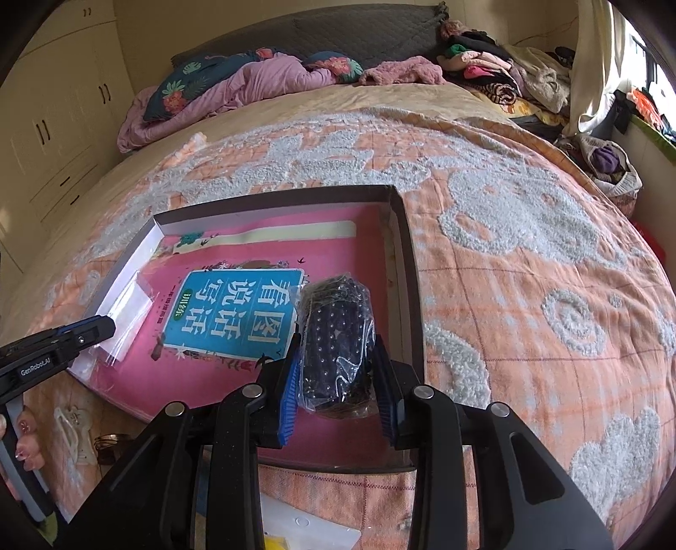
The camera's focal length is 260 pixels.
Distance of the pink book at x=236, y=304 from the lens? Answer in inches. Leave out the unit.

7.9

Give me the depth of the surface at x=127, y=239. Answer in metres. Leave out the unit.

0.318

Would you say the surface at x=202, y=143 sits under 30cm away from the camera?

nope

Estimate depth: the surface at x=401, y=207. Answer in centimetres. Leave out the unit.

21.2

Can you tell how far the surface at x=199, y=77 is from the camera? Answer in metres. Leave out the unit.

0.939

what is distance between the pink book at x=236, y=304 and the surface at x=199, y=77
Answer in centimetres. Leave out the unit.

148.1

